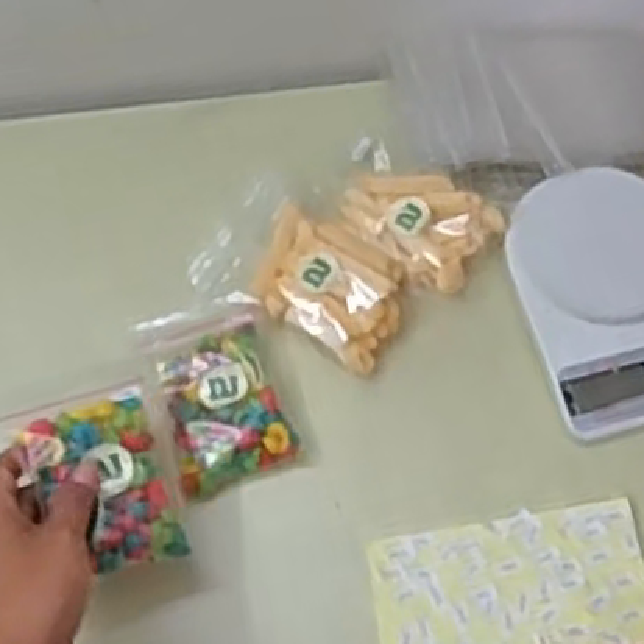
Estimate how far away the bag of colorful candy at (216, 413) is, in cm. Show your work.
Edge pixels: (178, 313), (229, 487)
True span ≈ 11.5 cm
Span in pixels = √((229 − 178)² + (487 − 313)²) = 181 px
Focal length ≈ 1130 px
Depth = focal length × true span ÷ span in pixels = 1130 × 11.5 ÷ 181 = 71.8 cm
